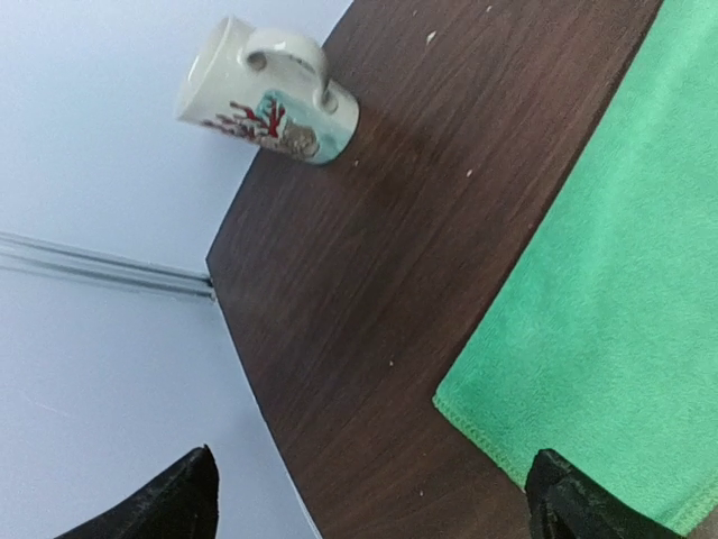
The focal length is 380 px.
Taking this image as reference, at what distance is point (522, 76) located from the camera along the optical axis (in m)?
0.204

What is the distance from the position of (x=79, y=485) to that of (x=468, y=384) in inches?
12.36

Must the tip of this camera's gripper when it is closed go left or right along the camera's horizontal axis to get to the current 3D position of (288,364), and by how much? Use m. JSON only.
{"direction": "left", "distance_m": 0.070}

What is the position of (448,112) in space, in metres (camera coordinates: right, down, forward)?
(0.056, -0.117, 0.241)

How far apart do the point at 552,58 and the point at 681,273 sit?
0.151 m

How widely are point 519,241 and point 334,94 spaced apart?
0.194 m

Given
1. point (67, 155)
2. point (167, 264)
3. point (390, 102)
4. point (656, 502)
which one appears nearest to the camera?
point (656, 502)

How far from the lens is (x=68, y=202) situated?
0.354 m

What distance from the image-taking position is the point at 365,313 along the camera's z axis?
0.264 metres

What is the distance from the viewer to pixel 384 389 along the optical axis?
240 mm

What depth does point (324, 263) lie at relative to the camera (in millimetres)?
305

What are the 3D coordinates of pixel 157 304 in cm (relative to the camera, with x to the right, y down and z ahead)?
(-28.3, 3.2, 45.2)

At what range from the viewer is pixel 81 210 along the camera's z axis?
1.212ft

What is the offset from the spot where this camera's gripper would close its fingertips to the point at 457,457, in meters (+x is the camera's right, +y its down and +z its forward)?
(0.049, 0.048, 0.102)

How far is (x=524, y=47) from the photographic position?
20.5 centimetres

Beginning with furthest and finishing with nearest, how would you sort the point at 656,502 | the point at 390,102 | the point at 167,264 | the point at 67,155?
1. the point at 167,264
2. the point at 67,155
3. the point at 390,102
4. the point at 656,502

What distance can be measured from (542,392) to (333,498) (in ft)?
0.586

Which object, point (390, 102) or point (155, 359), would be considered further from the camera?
point (155, 359)

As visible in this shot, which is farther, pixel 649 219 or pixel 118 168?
pixel 118 168

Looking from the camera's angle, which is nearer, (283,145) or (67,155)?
(283,145)

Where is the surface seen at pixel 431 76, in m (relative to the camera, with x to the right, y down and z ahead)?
(0.048, -0.157, 0.259)

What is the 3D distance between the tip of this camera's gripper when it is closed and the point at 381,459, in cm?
15.2

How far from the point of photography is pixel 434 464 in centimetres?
20.3

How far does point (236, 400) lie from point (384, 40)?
41.4cm

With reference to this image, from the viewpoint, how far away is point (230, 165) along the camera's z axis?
0.442m

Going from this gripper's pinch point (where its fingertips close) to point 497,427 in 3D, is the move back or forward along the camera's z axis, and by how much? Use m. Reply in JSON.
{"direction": "forward", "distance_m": 0.087}

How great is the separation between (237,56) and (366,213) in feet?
0.489
